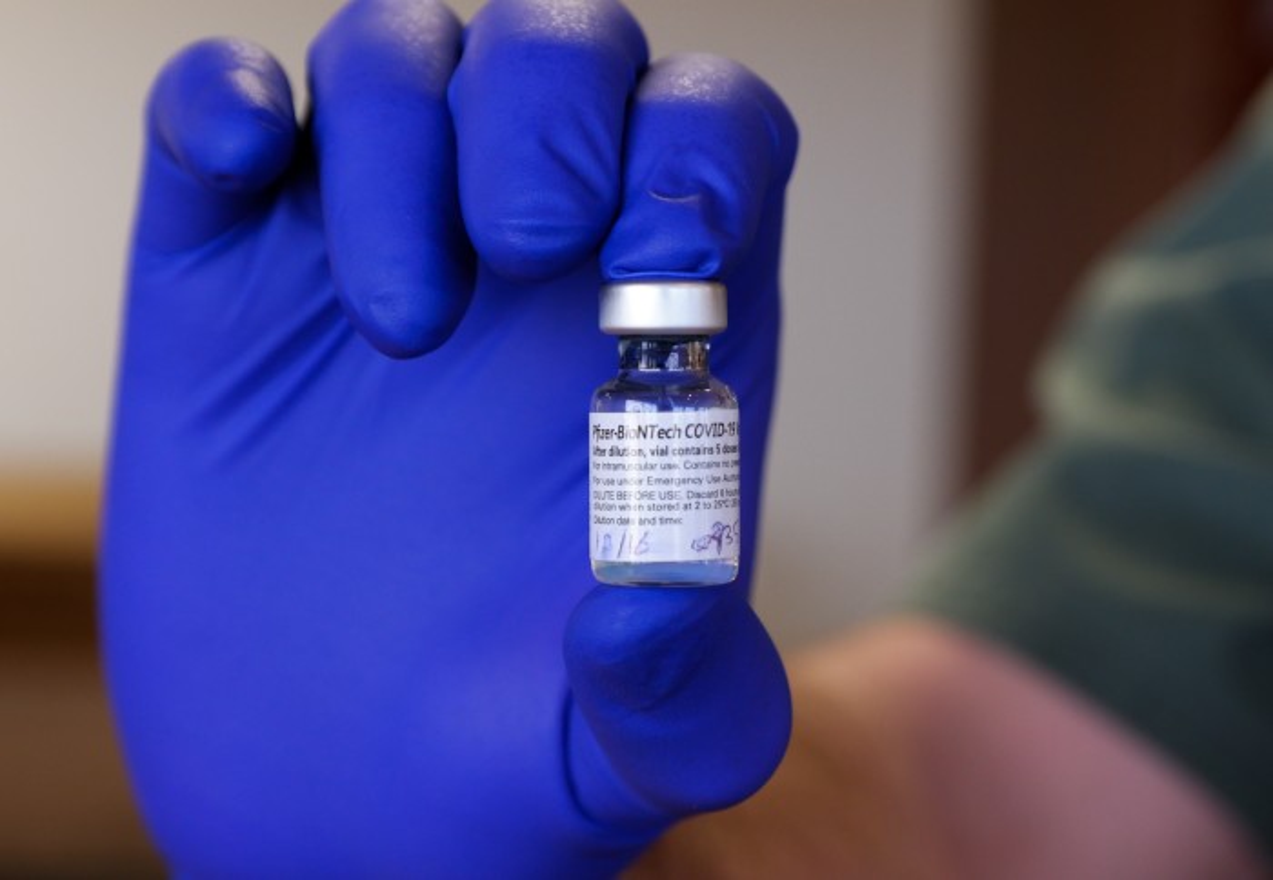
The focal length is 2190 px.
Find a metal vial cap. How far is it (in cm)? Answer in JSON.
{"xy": [662, 308], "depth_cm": 23.9}
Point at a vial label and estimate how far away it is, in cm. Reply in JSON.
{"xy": [664, 486], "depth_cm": 23.9}
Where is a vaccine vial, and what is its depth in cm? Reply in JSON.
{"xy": [662, 442], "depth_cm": 23.9}
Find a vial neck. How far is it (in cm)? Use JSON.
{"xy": [662, 353], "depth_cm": 24.8}
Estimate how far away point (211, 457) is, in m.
0.287
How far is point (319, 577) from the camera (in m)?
0.277
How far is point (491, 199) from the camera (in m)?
0.242
